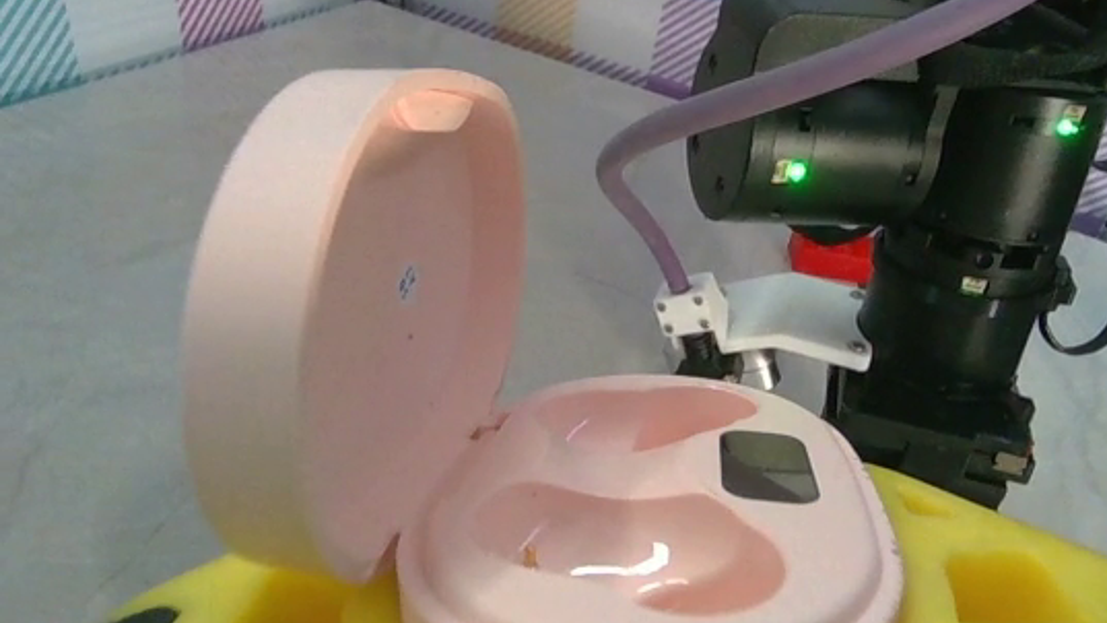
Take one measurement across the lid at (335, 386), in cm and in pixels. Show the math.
Physical size ≈ 3.5 cm
Opposite edges: (300, 565), (399, 70)
Apparent size = √((399 − 300)² + (565 − 70)²) = 505 px
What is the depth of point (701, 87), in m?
0.248
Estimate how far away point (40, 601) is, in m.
0.255
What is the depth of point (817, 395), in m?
0.402
